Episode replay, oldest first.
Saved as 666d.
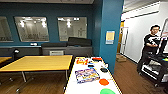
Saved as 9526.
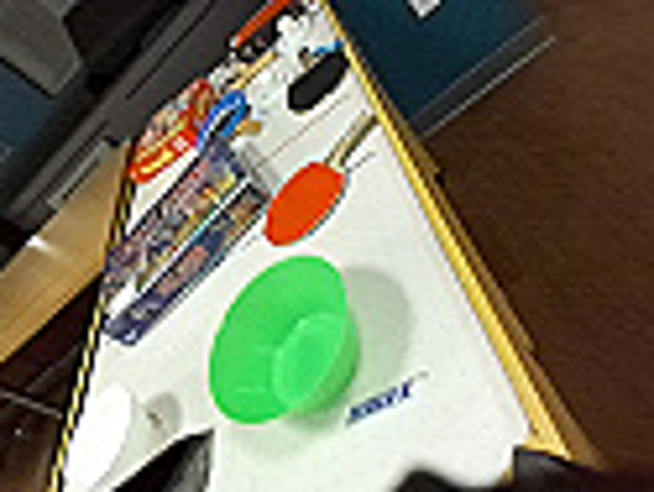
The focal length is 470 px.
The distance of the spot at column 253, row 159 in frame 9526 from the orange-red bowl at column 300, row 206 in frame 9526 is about 287 millimetres.
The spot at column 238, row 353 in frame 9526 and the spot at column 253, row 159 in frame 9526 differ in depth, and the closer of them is the spot at column 238, row 353 in frame 9526.
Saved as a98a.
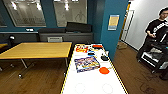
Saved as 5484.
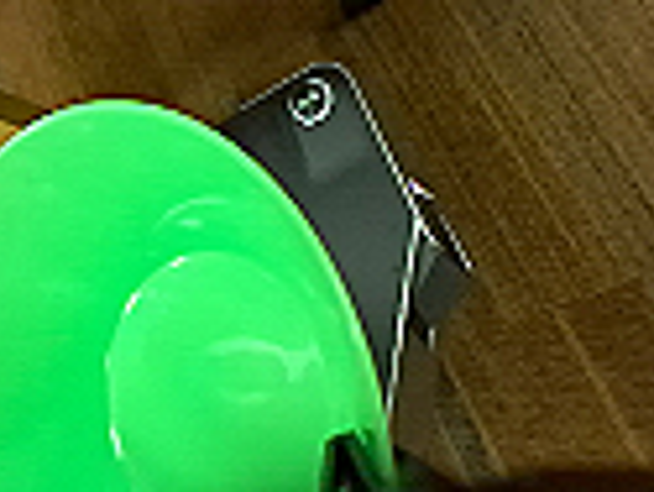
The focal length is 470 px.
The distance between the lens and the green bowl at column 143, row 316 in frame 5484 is 181 millimetres.
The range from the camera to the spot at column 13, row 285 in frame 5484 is 162 millimetres.
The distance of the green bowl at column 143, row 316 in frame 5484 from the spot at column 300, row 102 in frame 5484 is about 443 millimetres.
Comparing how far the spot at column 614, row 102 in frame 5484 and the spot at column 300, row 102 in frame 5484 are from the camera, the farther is the spot at column 614, row 102 in frame 5484.
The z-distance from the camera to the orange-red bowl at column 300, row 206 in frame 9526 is 736 millimetres.
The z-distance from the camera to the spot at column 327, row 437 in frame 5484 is 154 millimetres.
